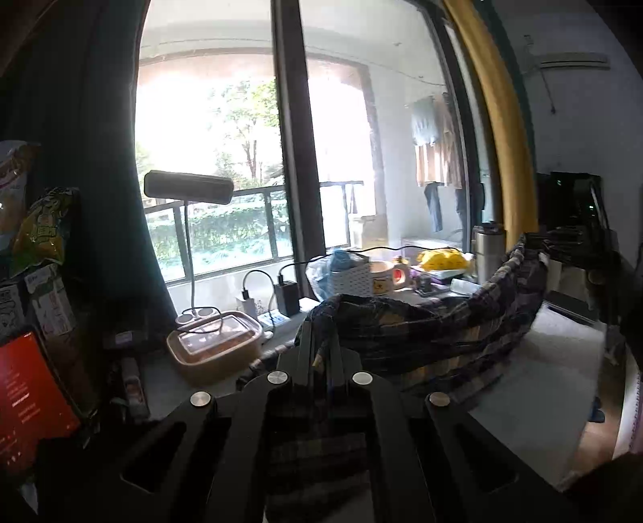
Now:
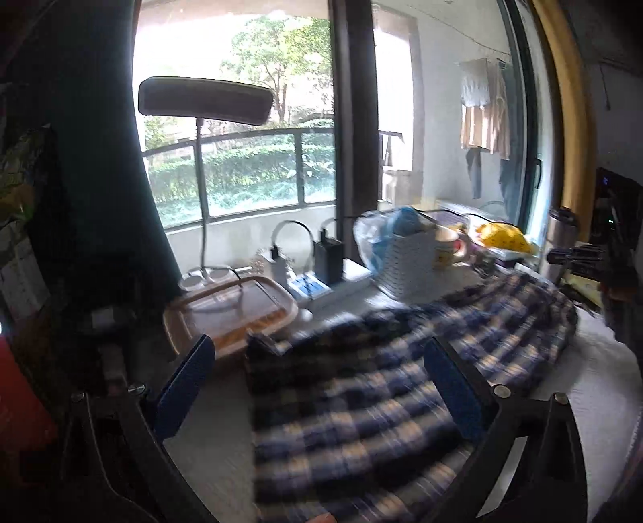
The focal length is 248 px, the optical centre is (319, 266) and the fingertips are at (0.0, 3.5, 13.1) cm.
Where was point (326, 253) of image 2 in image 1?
[283, 291]
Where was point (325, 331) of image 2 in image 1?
[283, 348]
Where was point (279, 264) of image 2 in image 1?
[249, 303]
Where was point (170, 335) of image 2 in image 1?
[172, 350]
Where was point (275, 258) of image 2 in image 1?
[246, 298]
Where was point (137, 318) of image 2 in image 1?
[148, 339]
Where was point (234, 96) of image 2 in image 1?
[208, 185]
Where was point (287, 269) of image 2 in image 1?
[256, 307]
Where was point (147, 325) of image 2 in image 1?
[154, 348]
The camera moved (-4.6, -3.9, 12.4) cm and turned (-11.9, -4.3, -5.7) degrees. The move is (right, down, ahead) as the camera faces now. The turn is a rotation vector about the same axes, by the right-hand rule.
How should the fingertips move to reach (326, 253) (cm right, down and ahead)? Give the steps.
Same point in image 1: (283, 291)
Lens distortion: small
Corrected for the turn = (283, 291) rotated by (11.9, 4.3, 5.7) degrees = (302, 237)
Parallax in x = 302 - 326 = -24 px
Pixels from centre = 302 - 319 = -17 px
Depth = (focal length * move right - pixels from centre * move ahead) / parallax = (248 * (-4.6) - (-17) * 12.4) / (-24) = (-1140.8 - (-210.8)) / (-24) = -930 / (-24) = 38.8 cm
Right of the camera = (x - centre x) * depth / focal length = (326 - 319) * 38.8 / 248 = 1.1 cm
Down from the camera = (y - centre y) * depth / focal length = (253 - 266) * 38.8 / 248 = -2.0 cm
Offset = (right, down, depth) - fingertips = (1.1, -2.0, 38.8) - (0.0, 3.5, 13.1) = (1.1, -5.5, 25.7) cm
Is that point where the fingertips would close? no
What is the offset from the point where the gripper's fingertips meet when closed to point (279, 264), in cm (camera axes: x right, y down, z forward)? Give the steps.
Same point in image 1: (249, 303)
Lens distortion: small
Corrected for the turn = (249, 303) rotated by (11.9, 4.3, 5.7) degrees = (268, 245)
Parallax in y = 245 - 264 = -19 px
Pixels from centre = 245 - 266 = -21 px
Depth = (focal length * move down - pixels from centre * move ahead) / parallax = (248 * (-3.9) - (-21) * 12.4) / (-19) = (-967.2 - (-260.4)) / (-19) = -706.8 / (-19) = 37.2 cm
Right of the camera ≈ -6.2 cm
Down from the camera ≈ -0.3 cm
Offset = (right, down, depth) - fingertips = (-6.2, -0.3, 37.2) - (0.0, 3.5, 13.1) = (-6.2, -3.8, 24.1) cm
Is that point where the fingertips would close? no
